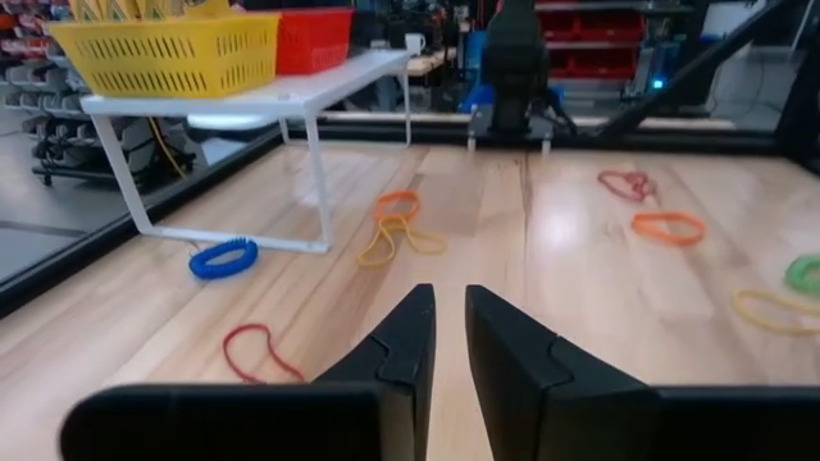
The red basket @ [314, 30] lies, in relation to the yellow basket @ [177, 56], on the right side of it in the image.
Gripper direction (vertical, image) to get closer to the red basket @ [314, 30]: up.
